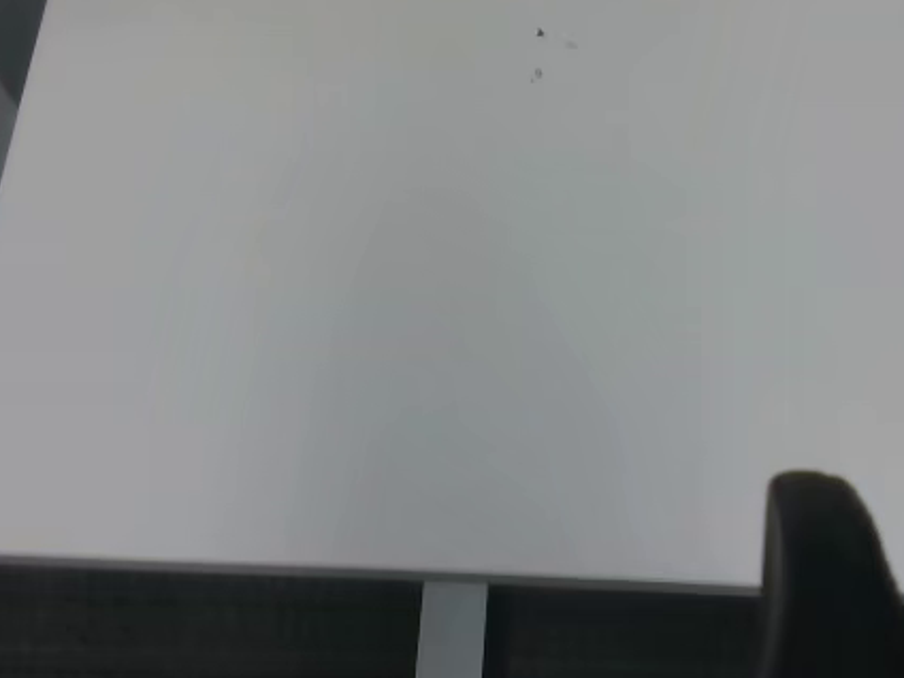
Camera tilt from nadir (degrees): 22
